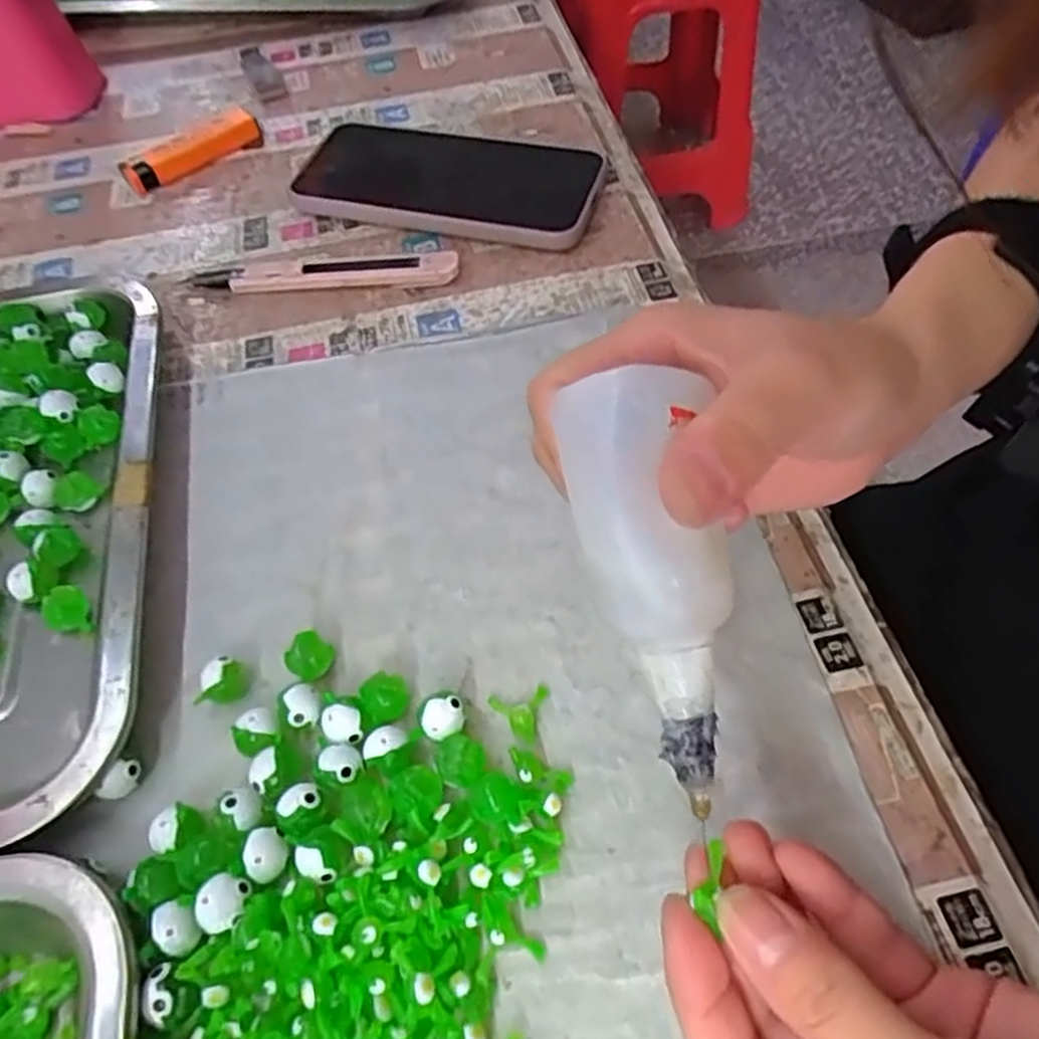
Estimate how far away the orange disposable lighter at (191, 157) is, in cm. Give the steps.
Opposite edges: (123, 179), (259, 122)
Actual span across the line of sight ~ 8.4 cm
Span in pixels = sqrt((259 - 123)**2 + (179 - 122)**2) = 147 px
Focal length ~ 770 px
Distance = focal length * actual span / span in pixels = 770 * 8.4 / 147 = 44.0 cm
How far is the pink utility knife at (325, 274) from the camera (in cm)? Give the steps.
Opposite edges: (188, 282), (459, 267)
Actual span across the line of sight ~ 13.3 cm
Span in pixels = sqrt((459 - 188)**2 + (282 - 267)**2) = 271 px
Distance = focal length * actual span / span in pixels = 770 * 13.3 / 271 = 37.8 cm
